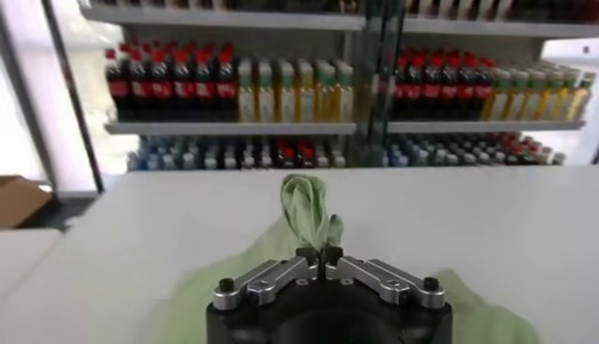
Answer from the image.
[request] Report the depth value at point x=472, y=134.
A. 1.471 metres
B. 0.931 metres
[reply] A
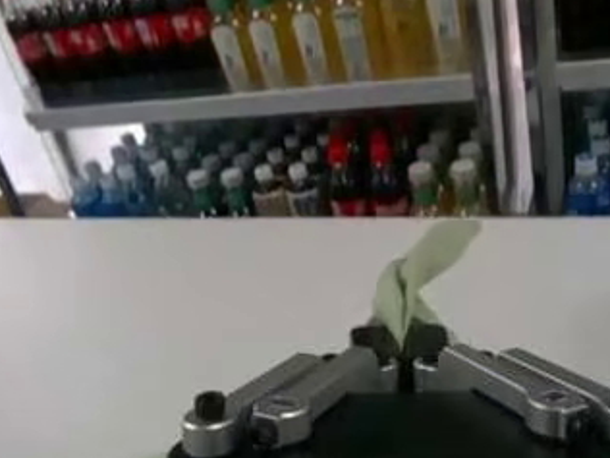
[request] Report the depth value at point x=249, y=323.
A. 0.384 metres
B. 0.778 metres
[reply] A
